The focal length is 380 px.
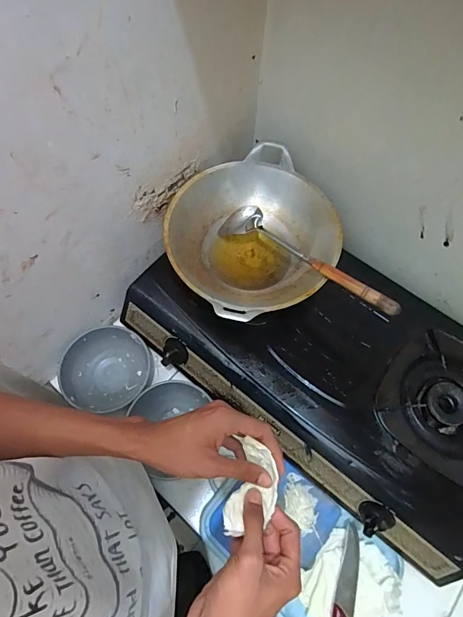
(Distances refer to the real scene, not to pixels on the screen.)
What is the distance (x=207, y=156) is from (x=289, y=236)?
0.213 metres

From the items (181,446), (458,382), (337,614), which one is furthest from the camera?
(458,382)

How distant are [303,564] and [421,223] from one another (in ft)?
1.958

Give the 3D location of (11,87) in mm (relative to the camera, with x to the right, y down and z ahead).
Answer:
(-207, -209, 354)

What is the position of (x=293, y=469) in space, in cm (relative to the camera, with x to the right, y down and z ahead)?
(10.8, 28.1, 65.7)

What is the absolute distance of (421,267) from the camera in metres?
0.721

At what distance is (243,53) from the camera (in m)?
0.644

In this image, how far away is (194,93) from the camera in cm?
55.3

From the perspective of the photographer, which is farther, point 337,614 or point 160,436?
point 337,614

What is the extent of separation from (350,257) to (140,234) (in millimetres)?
407

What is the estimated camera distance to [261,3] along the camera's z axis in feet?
1.836

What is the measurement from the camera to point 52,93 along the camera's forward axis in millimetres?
393

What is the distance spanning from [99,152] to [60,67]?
11.4cm

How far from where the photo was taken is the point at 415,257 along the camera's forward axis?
28.08 inches

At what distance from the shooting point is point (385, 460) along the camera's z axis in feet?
1.899

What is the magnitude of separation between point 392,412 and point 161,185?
1.756 feet

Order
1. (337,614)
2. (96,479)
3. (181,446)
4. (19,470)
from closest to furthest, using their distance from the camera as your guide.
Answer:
(19,470) < (181,446) < (96,479) < (337,614)

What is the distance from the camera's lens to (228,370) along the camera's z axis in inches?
25.35

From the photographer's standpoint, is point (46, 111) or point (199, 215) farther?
point (199, 215)

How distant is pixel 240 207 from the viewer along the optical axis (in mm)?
720

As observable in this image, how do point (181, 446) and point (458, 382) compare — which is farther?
point (458, 382)

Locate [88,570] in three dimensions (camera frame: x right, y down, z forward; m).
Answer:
(-0.127, 0.234, 0.334)

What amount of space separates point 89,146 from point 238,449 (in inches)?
16.15
